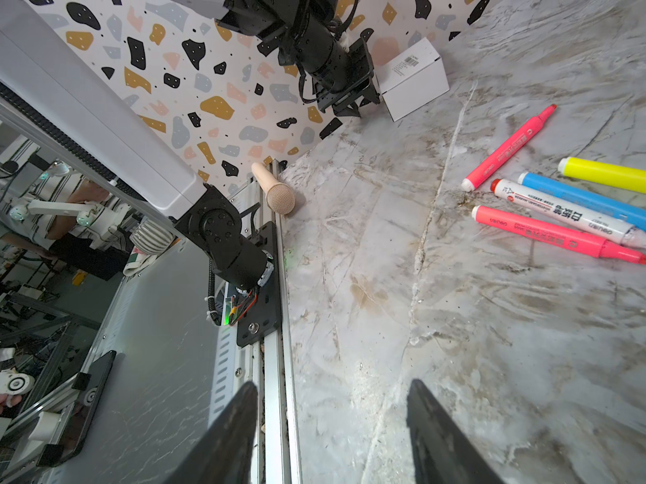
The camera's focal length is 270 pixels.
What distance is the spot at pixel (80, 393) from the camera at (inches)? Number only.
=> 21.6
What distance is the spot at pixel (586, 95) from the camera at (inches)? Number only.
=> 10.6
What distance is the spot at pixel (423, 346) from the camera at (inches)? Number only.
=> 9.2
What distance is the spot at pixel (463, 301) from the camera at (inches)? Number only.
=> 9.3
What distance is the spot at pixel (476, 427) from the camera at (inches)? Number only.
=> 7.3
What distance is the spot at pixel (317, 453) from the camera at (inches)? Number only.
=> 9.4
